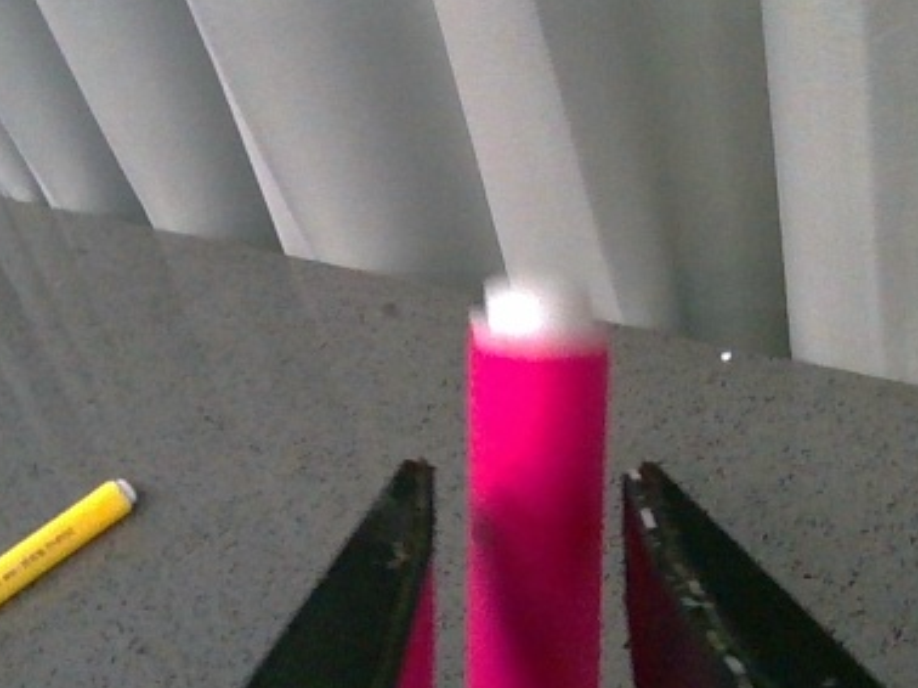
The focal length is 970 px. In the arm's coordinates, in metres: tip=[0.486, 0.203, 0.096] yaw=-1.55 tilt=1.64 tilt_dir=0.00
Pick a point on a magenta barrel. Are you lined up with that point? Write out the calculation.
Magenta barrel: at (533, 599)
Going straight down, the gripper lands at: (503, 489)
Gap right in the image ≈ 0.001 m
Gap up in the image ≈ -0.009 m
Image right, in the arm's axes = (cos(yaw), sin(yaw)) = (cos(-1.55), sin(-1.55)) = (0.021, -1.000)
Image up, in the arm's axes = (-sin(yaw), cos(yaw)) = (1.000, 0.021)
Move = gap right × image right + gap up × image up = 0.001 × (0.021, -1.000) + (-0.009) × (1.000, 0.021) = (-0.009, -0.001) m
New position = tip + move = (0.486, 0.203) + (-0.009, -0.001) = (0.477, 0.202) m
Length of the move = √((-0.009)² + (-0.001)²) = 0.009 m
Lined up (within 0.02 m)? 0.009 < 0.02, so yes
